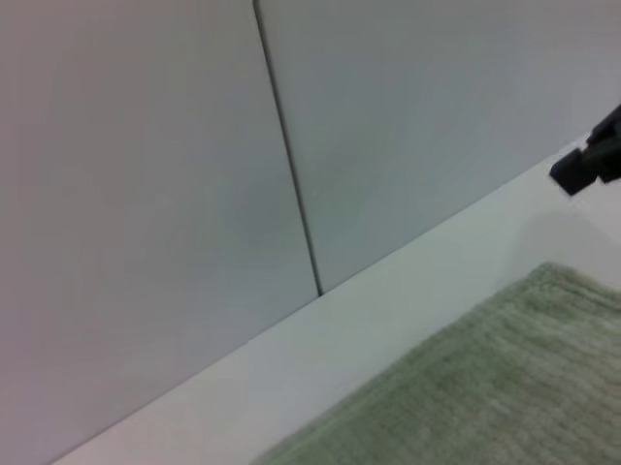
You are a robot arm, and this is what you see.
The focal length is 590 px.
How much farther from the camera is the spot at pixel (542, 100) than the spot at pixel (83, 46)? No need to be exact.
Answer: about 23 cm
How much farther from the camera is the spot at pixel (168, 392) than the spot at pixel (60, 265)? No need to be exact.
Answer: about 8 cm
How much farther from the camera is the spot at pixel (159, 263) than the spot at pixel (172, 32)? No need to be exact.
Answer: about 5 cm
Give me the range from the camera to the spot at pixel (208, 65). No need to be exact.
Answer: about 36 cm
